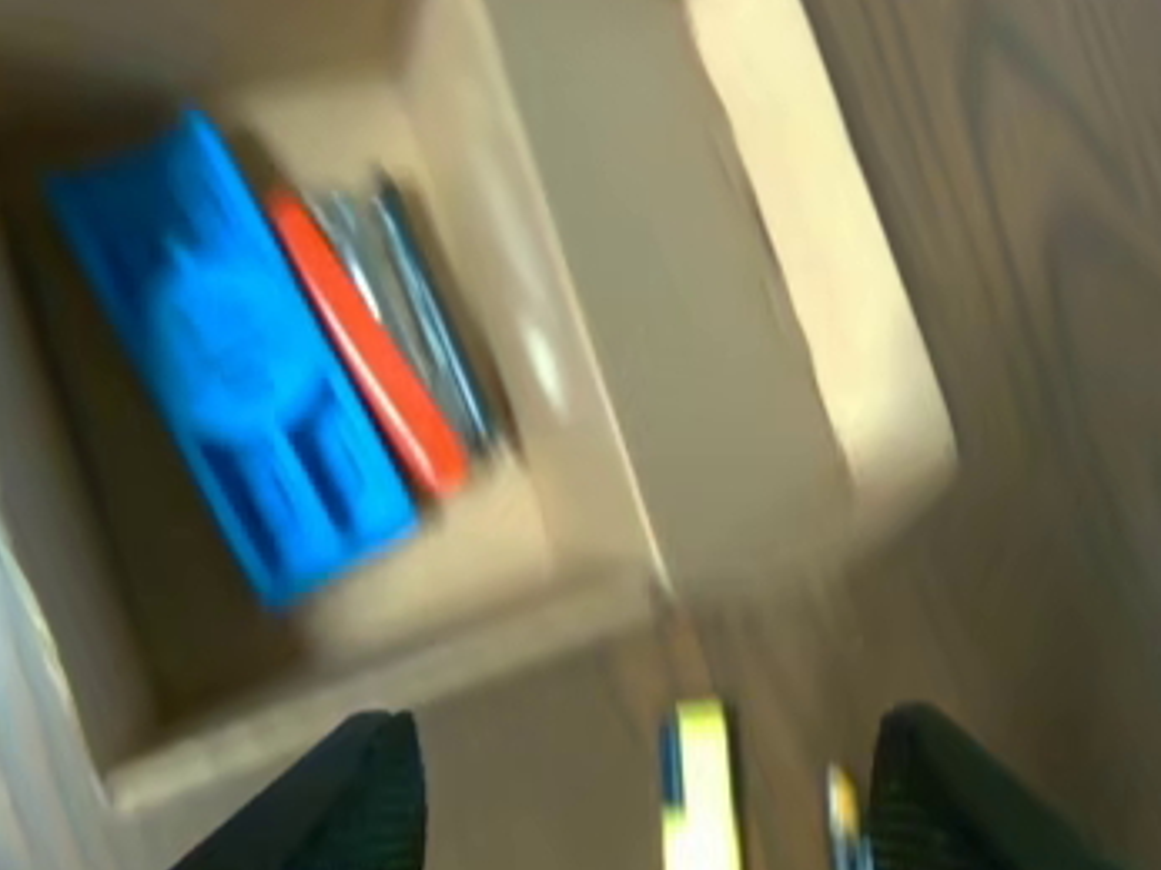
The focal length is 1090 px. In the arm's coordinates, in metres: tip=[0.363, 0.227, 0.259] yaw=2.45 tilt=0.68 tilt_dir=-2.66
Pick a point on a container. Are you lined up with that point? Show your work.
Container: pixel (580, 225)
Where the gripper would land if lowered straight down: (406, 655)
Offset right in the picture ≈ 0.036 m
Offset up in the picture ≈ 0.113 m
Picture right, in the arm's axes = (cos(yaw), sin(yaw)) = (cos(2.45), sin(2.45)) = (-0.770, 0.638)
Picture up, in the arm's axes = (-sin(yaw), cos(yaw)) = (-0.638, -0.770)
Move = offset right × picture right + offset up × picture up = 0.036 × (-0.770, 0.638) + 0.113 × (-0.638, -0.770) = (-0.100, -0.064) m
Target = tip + move = (0.363, 0.227) + (-0.100, -0.064) = (0.263, 0.163) m
Distance to move = √((-0.100)² + (-0.064)²) = 0.119 m
Lined up (within 0.02 m)? 0.119 ≥ 0.02, so no
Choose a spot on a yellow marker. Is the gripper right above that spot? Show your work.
Yellow marker: pixel (700, 861)
Where the gripper would land if lowered straight down: (406, 655)
Offset right in the picture ≈ 0.099 m
Offset up in the picture ≈ -0.068 m
Picture right, in the arm's axes = (cos(yaw), sin(yaw)) = (cos(2.45), sin(2.45)) = (-0.770, 0.638)
Picture up, in the arm's axes = (-sin(yaw), cos(yaw)) = (-0.638, -0.770)
Move = offset right × picture right + offset up × picture up = 0.099 × (-0.770, 0.638) + (-0.068) × (-0.638, -0.770) = (-0.033, 0.116) m
Target = tip + move = (0.363, 0.227) + (-0.033, 0.116) = (0.330, 0.343) m
Distance to move = √((-0.033)² + 0.116²) = 0.121 m
Lined up (within 0.02 m)? 0.121 ≥ 0.02, so no
